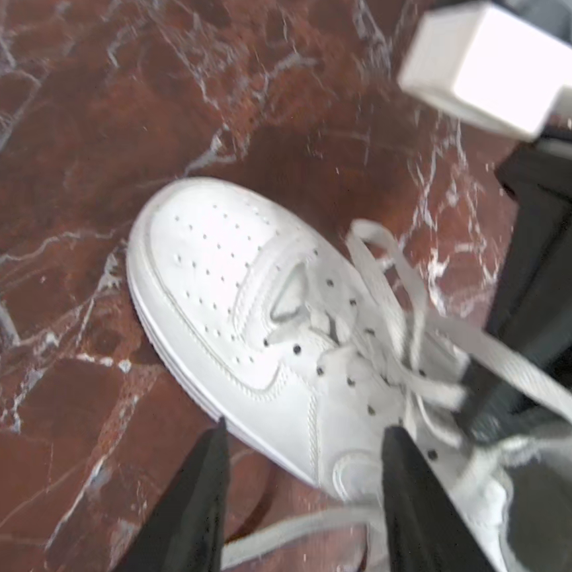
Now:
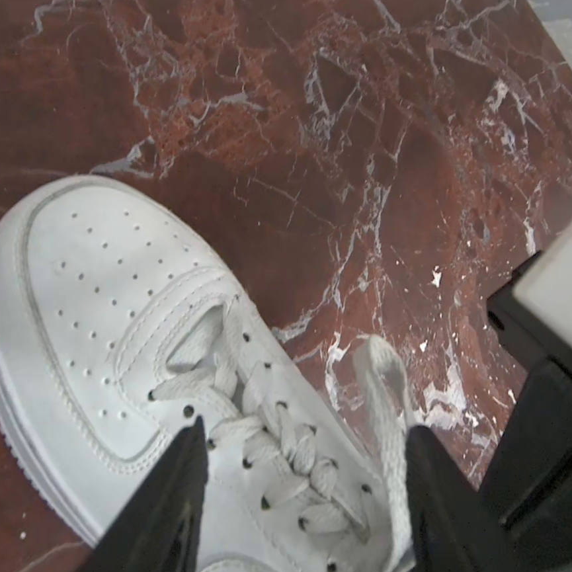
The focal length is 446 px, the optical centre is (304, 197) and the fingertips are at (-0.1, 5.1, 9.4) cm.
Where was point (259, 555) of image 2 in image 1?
[374, 449]
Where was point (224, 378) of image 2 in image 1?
[318, 320]
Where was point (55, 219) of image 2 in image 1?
[163, 224]
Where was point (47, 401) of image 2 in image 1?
[198, 358]
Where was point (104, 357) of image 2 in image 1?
[225, 320]
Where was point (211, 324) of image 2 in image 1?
[299, 278]
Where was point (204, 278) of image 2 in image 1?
[285, 243]
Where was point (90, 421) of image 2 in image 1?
[230, 367]
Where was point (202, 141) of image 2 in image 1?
[269, 112]
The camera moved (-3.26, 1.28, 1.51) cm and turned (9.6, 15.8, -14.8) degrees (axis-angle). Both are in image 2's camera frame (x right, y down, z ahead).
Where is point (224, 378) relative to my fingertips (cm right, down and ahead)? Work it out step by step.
In image 1: (318, 320)
Lens distortion: small
Without the rotation = (318, 320) rotated by (-9.6, -15.8, 14.8) degrees = (144, 394)
Shift in x = 144 - 224 = -80 px
Pixels from centre = 144 - 304 = -160 px
Depth = (focal length · move right - pixels from centre · move ahead) / shift = (446 · (-3.26) - (-160) · 1.51) / (-80) = (-1453.96 - (-241.6)) / (-80) = -1212.36 / (-80) = 15.2 cm
Right of the camera ≈ -2.7 cm
Down from the camera ≈ 5.7 cm
From the fingertips = (right, down, depth) - fingertips = (-2.7, 5.7, 15.2) - (-0.1, 5.1, 9.4) = (-2.6, 0.6, 5.8) cm
Between the fingers? no
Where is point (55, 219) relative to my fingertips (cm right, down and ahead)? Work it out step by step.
In image 1: (163, 224)
Lens distortion: small
Without the rotation = (163, 224) rotated by (-9.6, -15.8, 14.8) degrees = (-6, 248)
Shift in x = -6 - 55 = -61 px
Pixels from centre = -6 - 304 = -310 px
Depth = (focal length · move right - pixels from centre · move ahead) / shift = (446 · (-3.26) - (-310) · 1.51) / (-61) = (-1453.96 - (-468.1)) / (-61) = -985.86 / (-61) = 16.2 cm
Right of the camera = (x - centre x) · depth / focal length = (55 - 304) · 16.2 / 446 = -9.0 cm
Down from the camera = (y - centre y) · depth / focal length = (219 - 197) · 16.2 / 446 = 0.8 cm
From the fingertips = (right, down, depth) - fingertips = (-9.0, 0.8, 16.2) - (-0.1, 5.1, 9.4) = (-8.9, -4.3, 6.8) cm
Between the fingers? no
